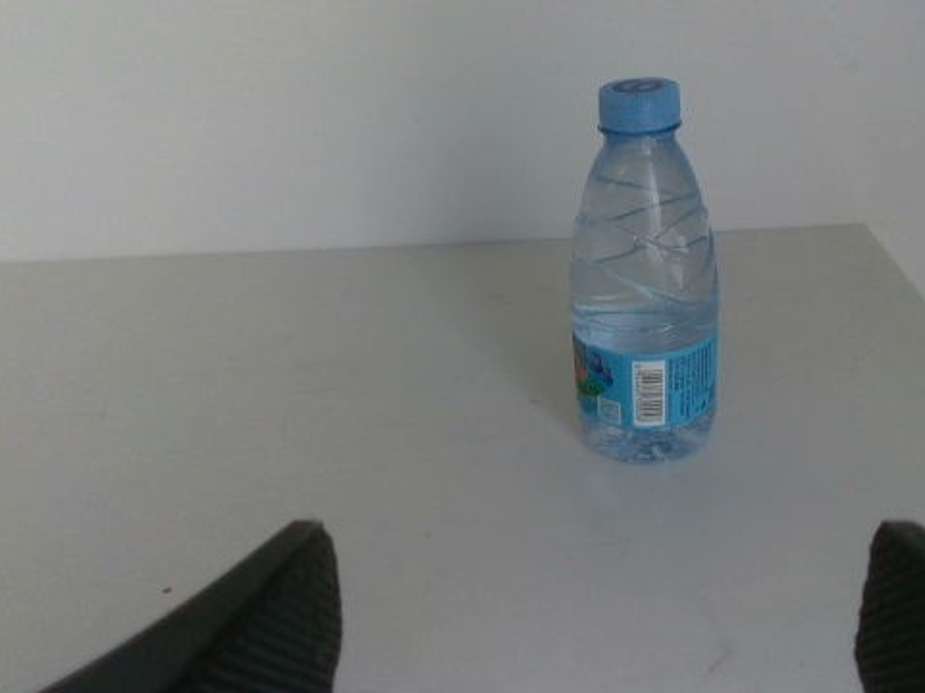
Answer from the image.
### Along the gripper's pointing direction, would the bottle @ (644, 278) lie beyond a 0.13 metres advance? (yes/no)
Yes

### For alignment with the bottle @ (644, 278), what lateral step should the arm take? (Unit: meters)
Right by 0.028 metres

### Left or right: which way must the jaws travel to line up with the blue cap @ (640, 102)?
Right

